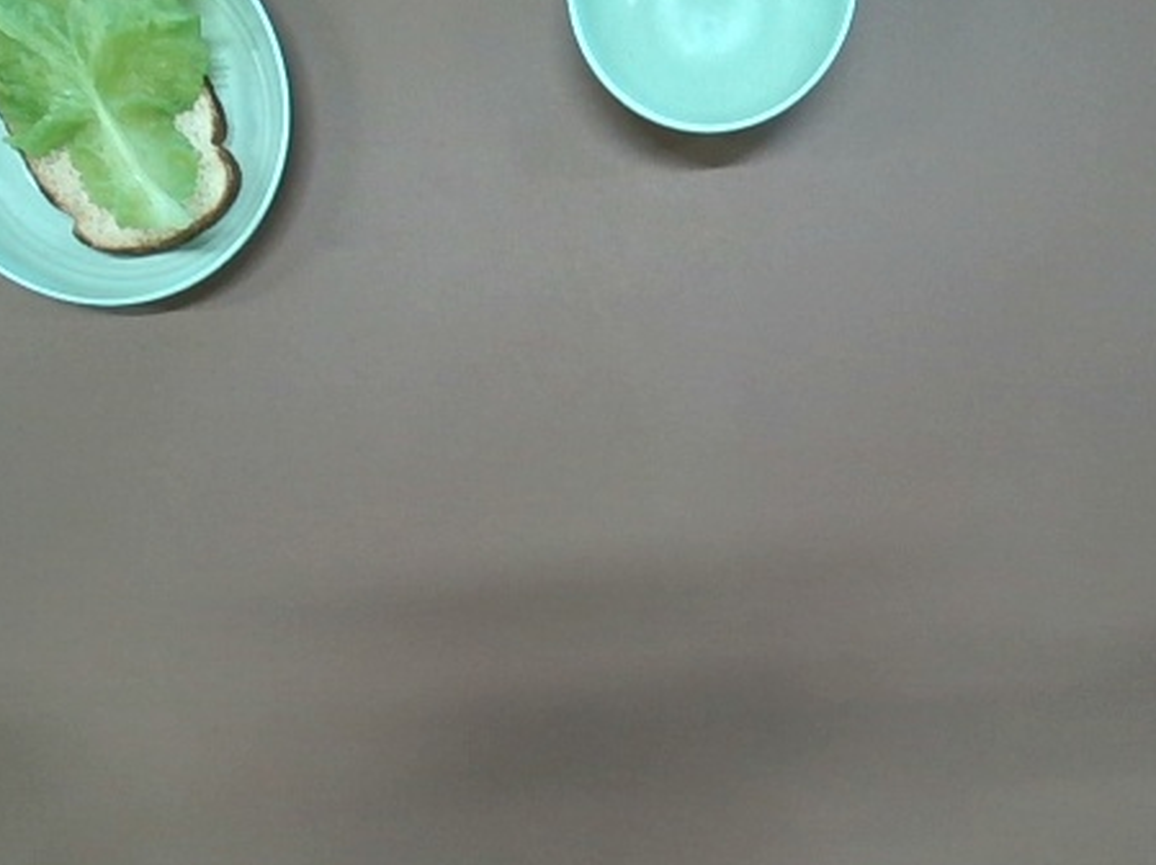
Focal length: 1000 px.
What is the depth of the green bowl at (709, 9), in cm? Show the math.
True span ≈ 13.3 cm
Opposite edges: (570, 16), (853, 16)
Span in pixels = 853 - 570 = 283 px
Depth = focal length × true span / span in pixels = 1000 × 13.3 / 283 = 47.0 cm
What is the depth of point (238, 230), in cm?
51.7
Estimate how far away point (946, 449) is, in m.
0.547
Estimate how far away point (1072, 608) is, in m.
0.562
